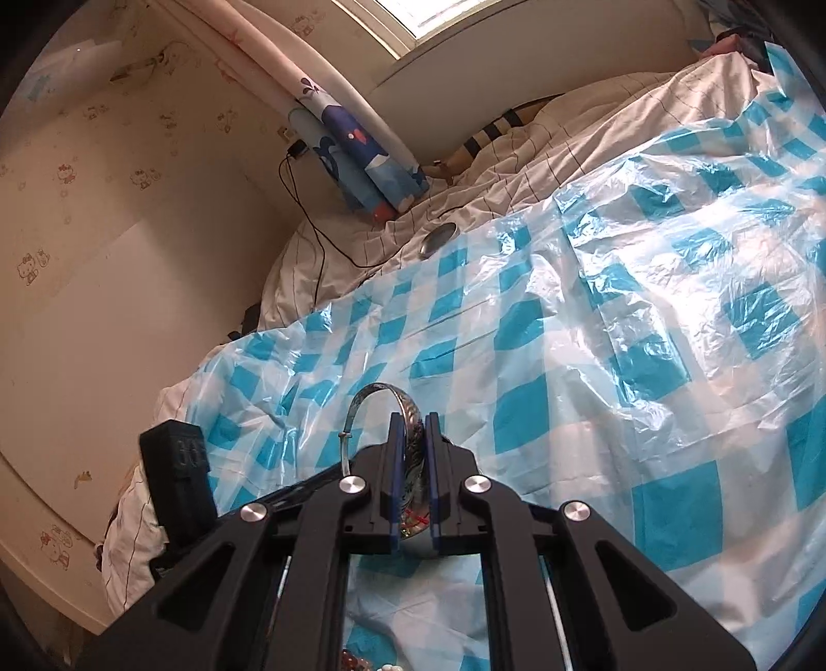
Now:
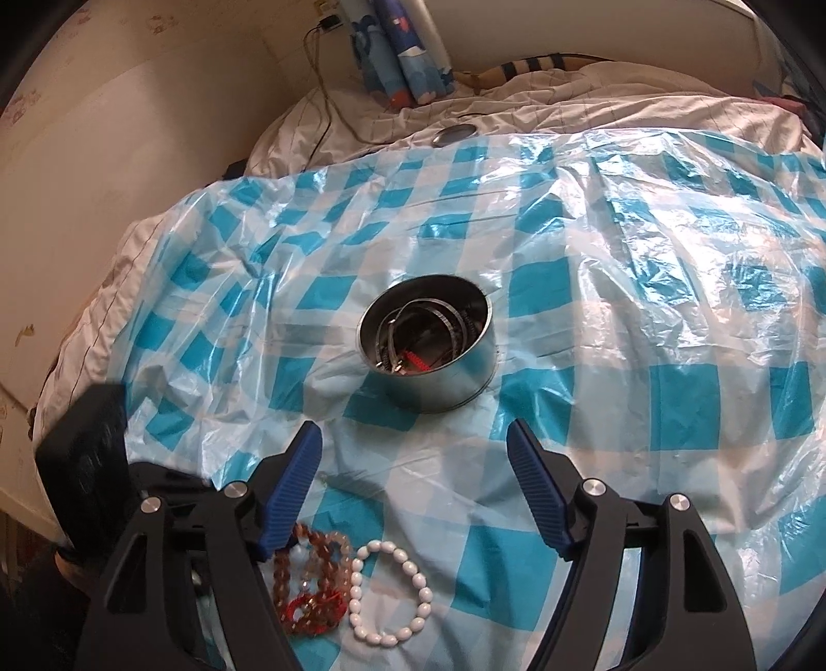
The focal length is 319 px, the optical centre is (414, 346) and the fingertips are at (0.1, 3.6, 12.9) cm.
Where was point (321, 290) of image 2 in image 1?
[335, 446]
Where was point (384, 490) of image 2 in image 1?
[391, 629]
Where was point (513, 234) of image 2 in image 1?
[494, 357]
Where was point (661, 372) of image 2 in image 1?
[645, 492]
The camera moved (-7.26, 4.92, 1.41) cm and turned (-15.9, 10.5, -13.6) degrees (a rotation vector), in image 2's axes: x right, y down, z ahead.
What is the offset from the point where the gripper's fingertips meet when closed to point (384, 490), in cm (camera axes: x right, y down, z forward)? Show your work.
Same point in image 1: (391, 629)
Lens distortion: too large to triangulate
Depth ≈ 19.0 cm
Right of the camera ≈ -1.9 cm
Down from the camera ≈ 9.2 cm
From the fingertips = (right, down, depth) - fingertips = (-1.9, 9.2, 19.0) - (0.1, 3.6, 12.9) = (-2.0, 5.6, 6.1) cm
Would the fingertips close on that exact spot? no
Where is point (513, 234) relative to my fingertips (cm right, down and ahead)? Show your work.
Same point in image 1: (494, 357)
Lens distortion: too large to triangulate
Depth ≈ 30.2 cm
Right of the camera ≈ 10.1 cm
Down from the camera ≈ -11.5 cm
From the fingertips = (right, down, depth) - fingertips = (10.1, -11.5, 30.2) - (0.1, 3.6, 12.9) = (10.0, -15.1, 17.3) cm
Would the fingertips close on that exact spot? no
